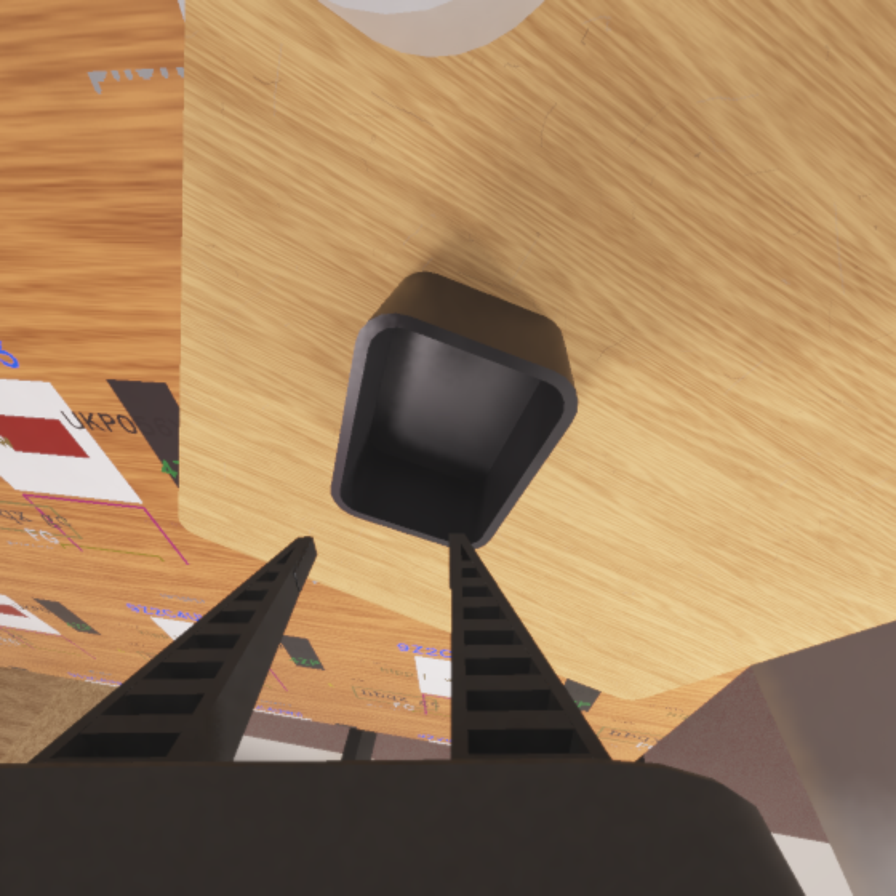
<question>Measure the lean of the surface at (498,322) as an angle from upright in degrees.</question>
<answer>0 degrees</answer>
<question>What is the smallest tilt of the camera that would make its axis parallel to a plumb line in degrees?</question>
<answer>40 degrees</answer>
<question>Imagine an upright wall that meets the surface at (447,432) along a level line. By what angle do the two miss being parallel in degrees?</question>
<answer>90 degrees</answer>
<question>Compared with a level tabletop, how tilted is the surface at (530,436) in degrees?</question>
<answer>90 degrees</answer>
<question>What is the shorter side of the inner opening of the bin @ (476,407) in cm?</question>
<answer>6.8 cm</answer>
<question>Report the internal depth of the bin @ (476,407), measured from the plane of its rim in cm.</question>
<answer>4.4 cm</answer>
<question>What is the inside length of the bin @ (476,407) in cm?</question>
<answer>9.4 cm</answer>
